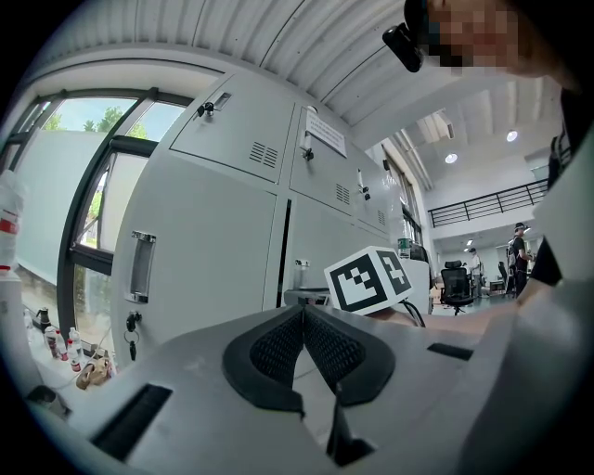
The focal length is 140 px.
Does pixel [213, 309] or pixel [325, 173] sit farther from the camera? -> pixel [325, 173]
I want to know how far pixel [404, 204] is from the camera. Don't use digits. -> three hundred thirty-eight centimetres
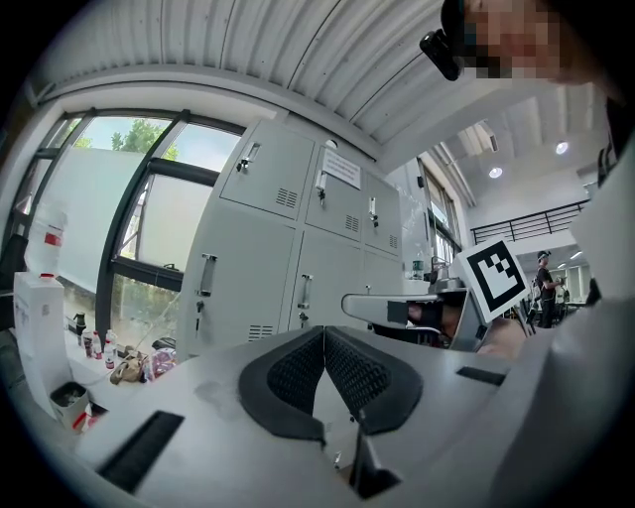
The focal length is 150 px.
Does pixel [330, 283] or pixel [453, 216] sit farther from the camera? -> pixel [453, 216]
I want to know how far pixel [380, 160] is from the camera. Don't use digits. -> one hundred fifty-five centimetres
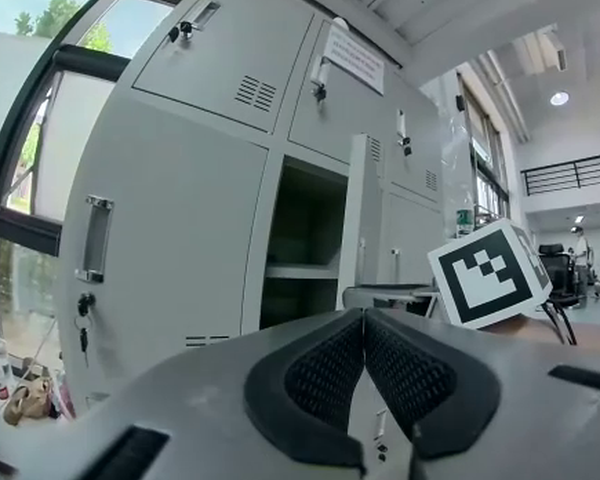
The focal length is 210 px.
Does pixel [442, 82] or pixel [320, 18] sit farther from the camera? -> pixel [442, 82]
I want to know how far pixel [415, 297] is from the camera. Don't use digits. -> sixteen centimetres
